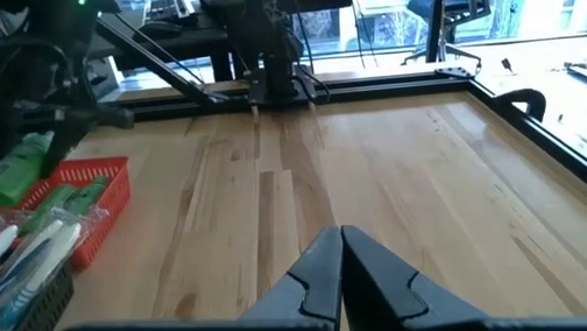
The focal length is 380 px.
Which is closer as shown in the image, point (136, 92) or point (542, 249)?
point (542, 249)

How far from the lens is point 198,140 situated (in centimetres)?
63.6

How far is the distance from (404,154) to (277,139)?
20.3 cm

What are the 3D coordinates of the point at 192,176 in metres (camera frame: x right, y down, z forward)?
(-0.142, 0.016, 0.540)

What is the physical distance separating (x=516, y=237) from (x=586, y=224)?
0.08 m

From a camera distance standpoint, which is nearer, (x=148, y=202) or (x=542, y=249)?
(x=542, y=249)

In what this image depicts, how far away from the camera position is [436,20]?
2523mm

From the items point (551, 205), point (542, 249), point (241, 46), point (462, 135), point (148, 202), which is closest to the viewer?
point (542, 249)

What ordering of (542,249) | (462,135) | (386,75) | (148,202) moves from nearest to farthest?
(542,249)
(148,202)
(462,135)
(386,75)

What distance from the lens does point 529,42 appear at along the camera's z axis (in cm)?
348.9

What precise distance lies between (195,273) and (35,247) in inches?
5.43

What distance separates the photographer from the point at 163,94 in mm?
793

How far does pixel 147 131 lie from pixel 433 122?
499mm

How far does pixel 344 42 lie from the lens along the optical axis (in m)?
3.69

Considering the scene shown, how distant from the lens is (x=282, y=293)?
0.07 metres

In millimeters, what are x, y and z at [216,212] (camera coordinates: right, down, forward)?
(-94, 58, 464)

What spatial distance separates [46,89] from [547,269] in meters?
0.51

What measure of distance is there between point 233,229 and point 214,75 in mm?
737

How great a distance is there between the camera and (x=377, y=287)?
0.07 m

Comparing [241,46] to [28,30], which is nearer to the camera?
[28,30]

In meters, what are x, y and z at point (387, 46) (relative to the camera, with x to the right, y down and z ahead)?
(0.904, -1.146, 3.609)

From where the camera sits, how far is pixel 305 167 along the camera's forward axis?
0.54 meters

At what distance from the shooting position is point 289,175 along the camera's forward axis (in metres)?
0.52
